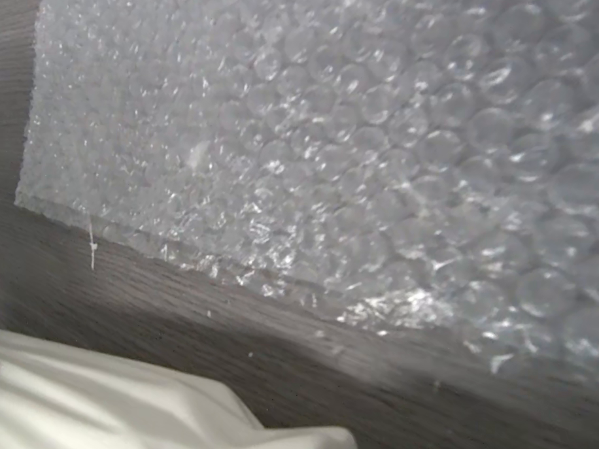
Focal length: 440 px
Prompt: Which lies at the greater depth: the point at [560, 200] or the point at [255, 40]?
Response: The point at [255, 40] is more distant.

Prompt: Identify the one closer to the camera: the point at [140, 208] or the point at [410, 121].
Response: the point at [410, 121]

Prompt: Is the point at [580, 34] nearer than 8.1 inches to the camera or not? Write 1 for yes and 0 for no.
Response: 1

Prompt: Estimate the camera's range to the point at [565, 357].
Response: It's about 3.9 inches away.

Prompt: How far off is the point at [138, 293] from whoever took this picture?
Response: 6.6 inches from the camera.

